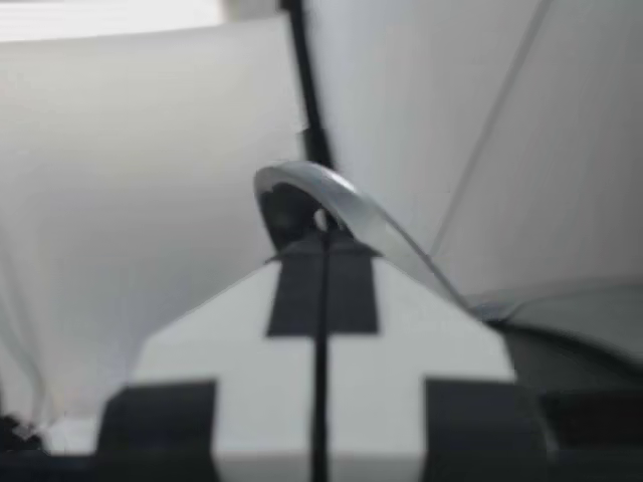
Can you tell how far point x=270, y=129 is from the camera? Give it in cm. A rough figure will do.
78 cm, roughly.
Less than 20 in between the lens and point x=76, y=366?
no
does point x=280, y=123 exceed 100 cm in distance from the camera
no
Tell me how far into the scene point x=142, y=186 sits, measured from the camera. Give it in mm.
It's 838 mm away.
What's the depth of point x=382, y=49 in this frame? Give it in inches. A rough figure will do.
I'd say 22 in.
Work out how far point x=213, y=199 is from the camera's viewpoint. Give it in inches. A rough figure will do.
I'd estimate 32 in.
